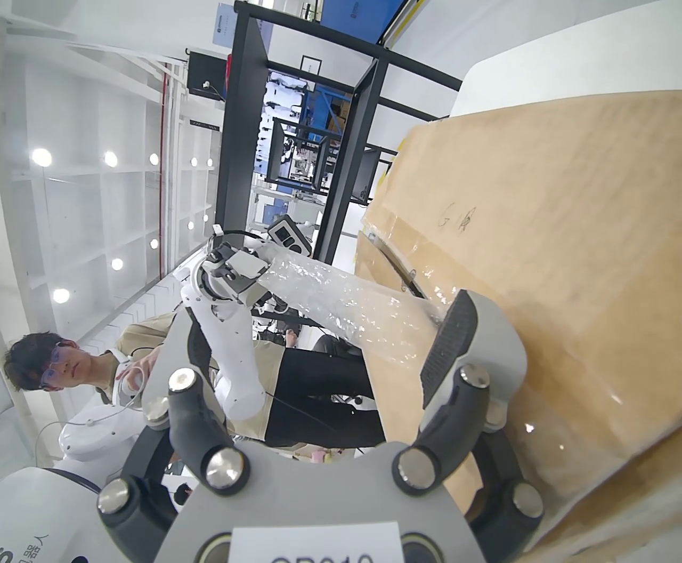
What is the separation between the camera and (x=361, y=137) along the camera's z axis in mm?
661

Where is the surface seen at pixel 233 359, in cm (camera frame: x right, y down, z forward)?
(-19.2, 15.5, 50.9)

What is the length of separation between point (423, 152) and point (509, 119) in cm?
10.2

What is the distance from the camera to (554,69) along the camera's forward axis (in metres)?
0.27

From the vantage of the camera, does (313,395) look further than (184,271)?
Yes

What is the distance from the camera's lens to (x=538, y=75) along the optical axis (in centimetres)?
29.6

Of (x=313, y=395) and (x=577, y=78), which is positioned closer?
(x=577, y=78)

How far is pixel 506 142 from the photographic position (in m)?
0.14

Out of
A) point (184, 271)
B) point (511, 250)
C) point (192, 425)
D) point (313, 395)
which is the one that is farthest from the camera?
point (313, 395)

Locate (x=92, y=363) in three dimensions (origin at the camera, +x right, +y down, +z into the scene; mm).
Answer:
(-847, 291, 894)

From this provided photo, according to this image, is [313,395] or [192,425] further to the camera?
[313,395]

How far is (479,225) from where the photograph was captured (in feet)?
0.46

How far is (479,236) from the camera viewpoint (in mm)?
139

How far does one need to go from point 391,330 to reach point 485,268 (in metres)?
0.06

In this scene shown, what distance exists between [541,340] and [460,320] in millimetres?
35

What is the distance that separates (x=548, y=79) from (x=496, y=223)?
321mm

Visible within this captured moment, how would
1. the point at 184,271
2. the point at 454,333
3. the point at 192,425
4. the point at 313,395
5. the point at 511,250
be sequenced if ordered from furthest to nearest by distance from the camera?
1. the point at 313,395
2. the point at 184,271
3. the point at 511,250
4. the point at 454,333
5. the point at 192,425

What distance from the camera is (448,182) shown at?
18.1 centimetres

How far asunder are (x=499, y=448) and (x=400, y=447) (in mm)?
41

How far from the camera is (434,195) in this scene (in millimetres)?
195

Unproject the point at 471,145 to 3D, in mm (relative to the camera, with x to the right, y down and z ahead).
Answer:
(94, -91, 166)

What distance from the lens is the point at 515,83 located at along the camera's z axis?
338 millimetres

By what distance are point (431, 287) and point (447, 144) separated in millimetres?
118
